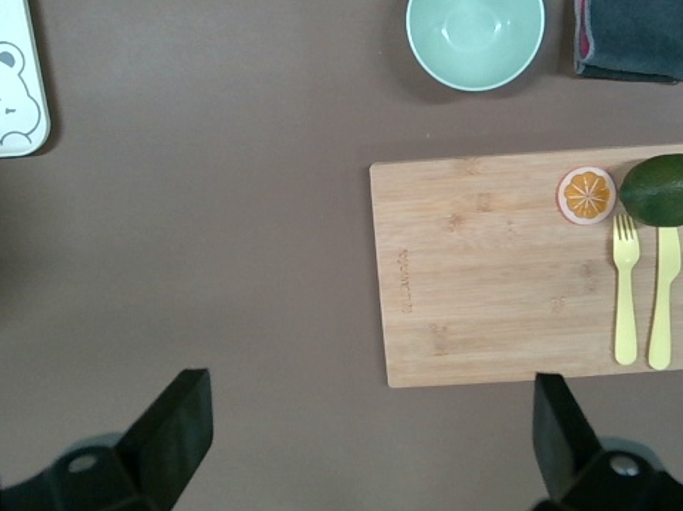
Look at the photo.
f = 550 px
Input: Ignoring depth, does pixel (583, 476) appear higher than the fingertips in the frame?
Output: No.
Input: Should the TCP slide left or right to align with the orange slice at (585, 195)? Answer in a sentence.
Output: Measured against the claw, the orange slice at (585, 195) lies right.
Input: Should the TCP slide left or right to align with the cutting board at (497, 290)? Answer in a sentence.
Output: Measured against the claw, the cutting board at (497, 290) lies right.
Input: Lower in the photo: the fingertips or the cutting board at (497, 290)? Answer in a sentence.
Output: The fingertips are lower in the photo.
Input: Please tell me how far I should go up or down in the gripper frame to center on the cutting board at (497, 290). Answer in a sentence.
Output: The TCP, moving up or down in gripper coordinates to center on the cutting board at (497, 290), needs to go 9.0 cm down.
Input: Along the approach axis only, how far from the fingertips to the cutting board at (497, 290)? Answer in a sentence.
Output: Counting only the direction the gripper points, the cutting board at (497, 290) is ahead of the jaw tips by 38.3 cm.
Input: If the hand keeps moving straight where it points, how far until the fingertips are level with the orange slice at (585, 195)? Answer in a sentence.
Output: The remaining forward travel before the fingers are even with the orange slice at (585, 195) is 37.2 cm.
